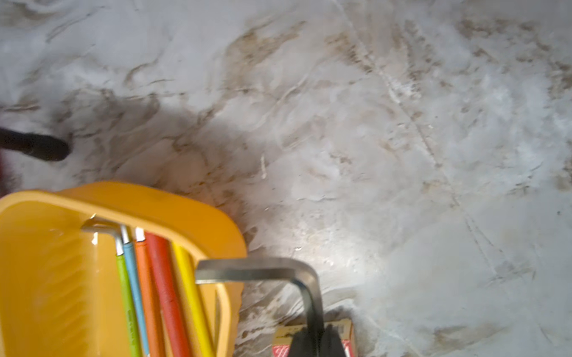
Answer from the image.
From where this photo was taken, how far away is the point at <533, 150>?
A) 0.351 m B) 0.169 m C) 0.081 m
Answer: B) 0.169 m
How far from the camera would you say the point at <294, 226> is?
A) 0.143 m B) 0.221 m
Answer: B) 0.221 m
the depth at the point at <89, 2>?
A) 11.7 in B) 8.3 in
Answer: B) 8.3 in
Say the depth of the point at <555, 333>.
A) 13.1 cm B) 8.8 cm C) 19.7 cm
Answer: C) 19.7 cm
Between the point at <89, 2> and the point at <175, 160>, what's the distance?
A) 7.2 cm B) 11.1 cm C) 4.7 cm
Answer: B) 11.1 cm
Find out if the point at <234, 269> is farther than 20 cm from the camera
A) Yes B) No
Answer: B) No
